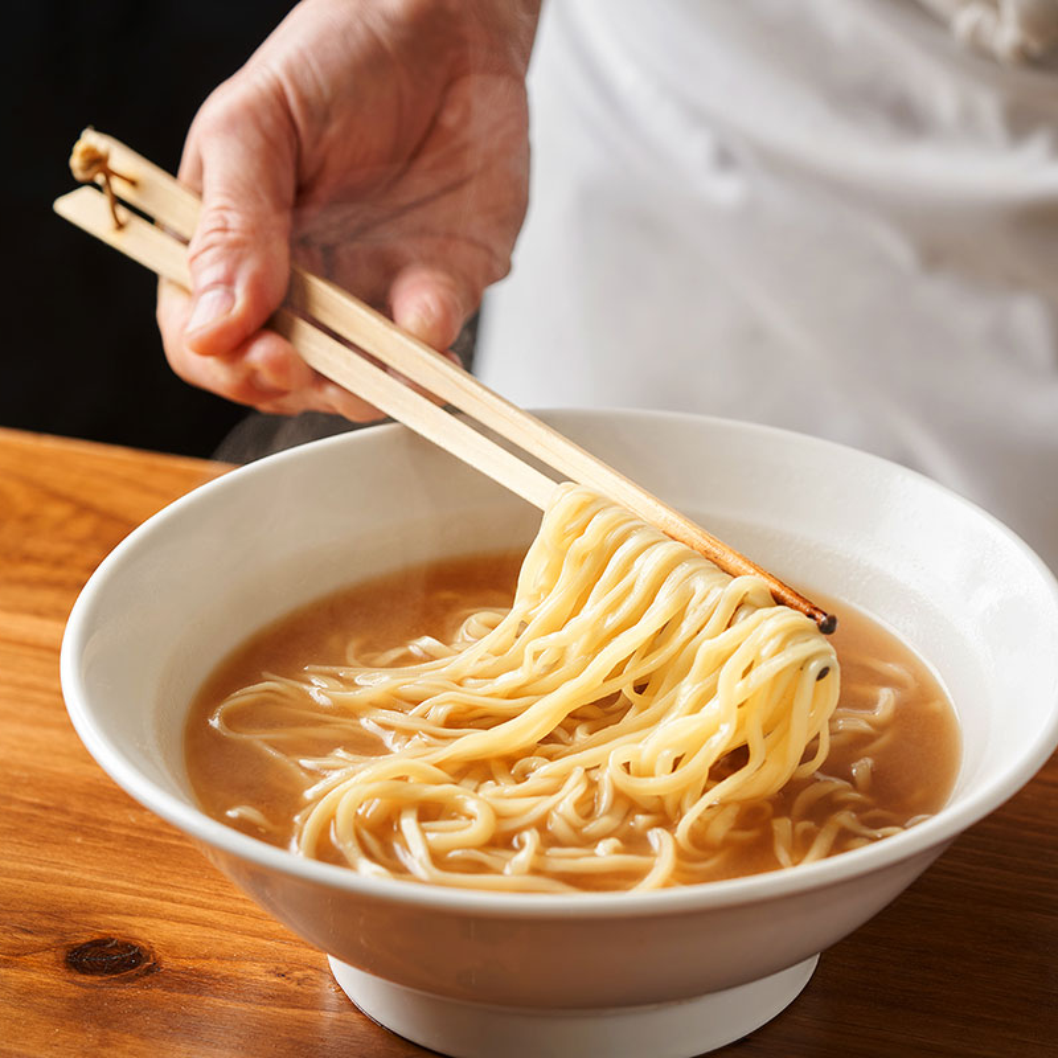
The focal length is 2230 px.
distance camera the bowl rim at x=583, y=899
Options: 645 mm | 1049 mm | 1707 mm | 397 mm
397 mm
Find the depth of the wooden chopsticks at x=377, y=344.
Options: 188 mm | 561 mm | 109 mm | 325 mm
561 mm
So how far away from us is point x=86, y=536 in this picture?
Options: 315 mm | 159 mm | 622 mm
622 mm
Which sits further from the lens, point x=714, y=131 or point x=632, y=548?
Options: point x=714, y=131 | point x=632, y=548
point x=714, y=131
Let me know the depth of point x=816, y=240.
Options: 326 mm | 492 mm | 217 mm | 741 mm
741 mm
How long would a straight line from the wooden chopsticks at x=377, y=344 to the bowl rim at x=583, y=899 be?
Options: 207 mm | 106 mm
207 mm
